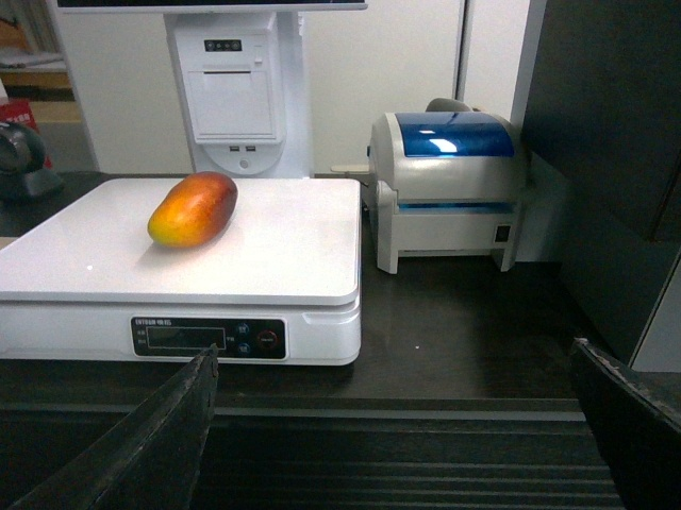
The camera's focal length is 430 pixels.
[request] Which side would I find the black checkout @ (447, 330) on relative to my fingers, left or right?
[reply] The black checkout @ (447, 330) is positioned to the gripper's right.
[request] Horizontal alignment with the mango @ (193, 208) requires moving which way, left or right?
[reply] To reach the mango @ (193, 208), the hand has to go left.
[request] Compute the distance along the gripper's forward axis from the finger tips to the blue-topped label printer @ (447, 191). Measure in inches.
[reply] The blue-topped label printer @ (447, 191) lies ahead of the gripper tips, along the gripper axis, by 15.2 in.
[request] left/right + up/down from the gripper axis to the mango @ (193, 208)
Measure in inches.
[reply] In the tool frame, pointing the fingers straight at the mango @ (193, 208) calls for a shift of 6.1 in to the left and 3.2 in down.
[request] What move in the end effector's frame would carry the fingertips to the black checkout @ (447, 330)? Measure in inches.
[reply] In the gripper's own frame, the offset from the fingertips to the black checkout @ (447, 330) is 3.5 in to the right, 8.4 in down and 10.9 in forward.
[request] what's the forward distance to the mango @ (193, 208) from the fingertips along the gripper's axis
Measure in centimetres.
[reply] In the gripper's forward direction, the gap from the tips to the mango @ (193, 208) measures 28.7 cm.
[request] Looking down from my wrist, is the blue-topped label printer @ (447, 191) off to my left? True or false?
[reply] False
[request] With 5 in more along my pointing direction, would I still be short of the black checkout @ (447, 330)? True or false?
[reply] True
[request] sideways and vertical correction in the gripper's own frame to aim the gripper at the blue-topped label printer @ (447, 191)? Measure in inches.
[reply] To center the blue-topped label printer @ (447, 191) on the tool axis, the gripper moves 3.8 in to the right and 4.0 in down.
